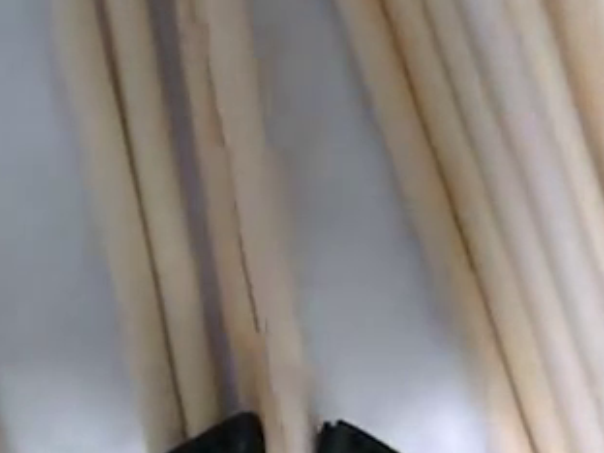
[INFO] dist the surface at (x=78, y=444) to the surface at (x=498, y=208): 77 millimetres
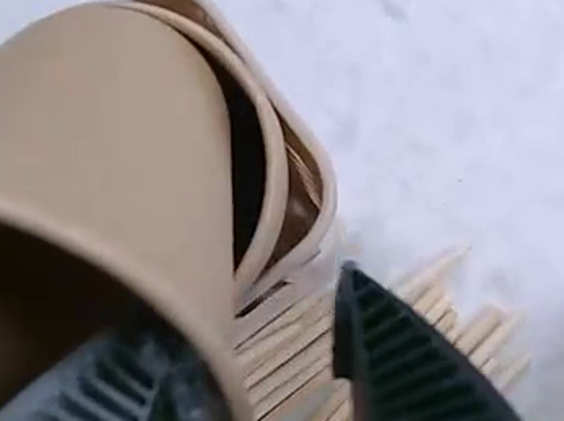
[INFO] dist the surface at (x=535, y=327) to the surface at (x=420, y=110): 100 millimetres
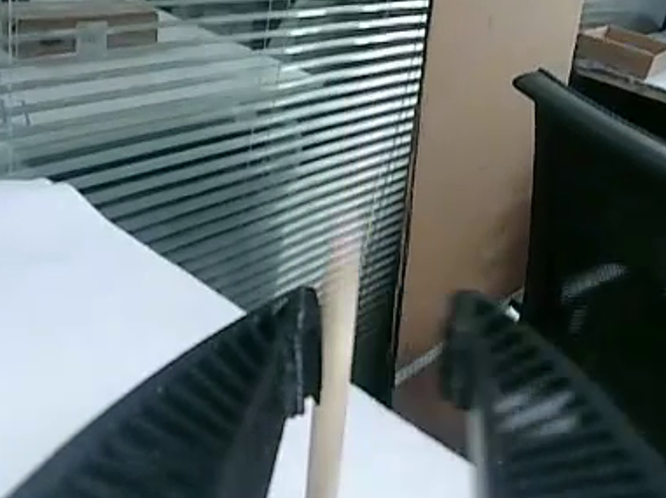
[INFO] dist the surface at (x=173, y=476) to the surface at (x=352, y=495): 379 millimetres
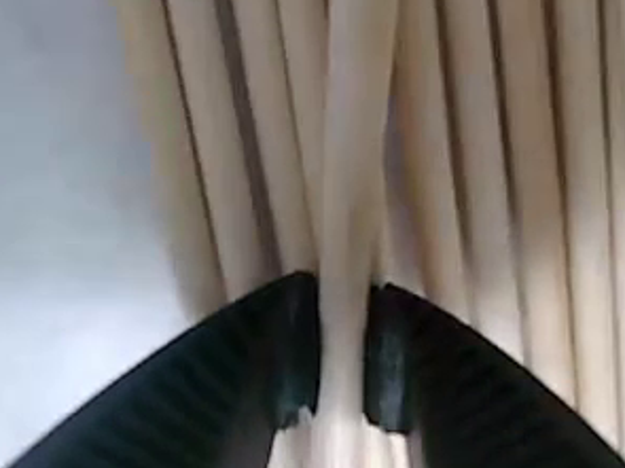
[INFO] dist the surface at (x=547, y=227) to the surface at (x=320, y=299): 38 millimetres
